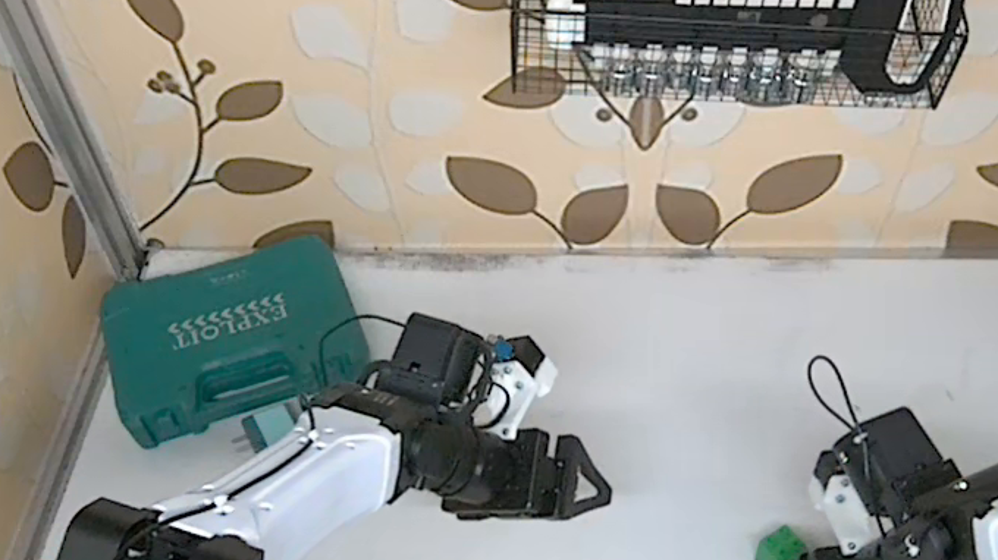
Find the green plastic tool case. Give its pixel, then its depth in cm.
(195, 351), 108.9 cm
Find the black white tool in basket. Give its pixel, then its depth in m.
(731, 30), 0.861 m
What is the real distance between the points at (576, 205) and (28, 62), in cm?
56.4
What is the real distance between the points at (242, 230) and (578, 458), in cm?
60.1
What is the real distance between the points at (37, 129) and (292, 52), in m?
0.278
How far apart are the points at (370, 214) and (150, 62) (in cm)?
27.7
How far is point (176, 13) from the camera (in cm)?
103.3
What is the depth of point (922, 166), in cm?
116.9
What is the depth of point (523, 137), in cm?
113.6
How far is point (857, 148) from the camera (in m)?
1.162
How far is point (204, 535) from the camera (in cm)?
52.0
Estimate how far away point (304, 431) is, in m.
0.650
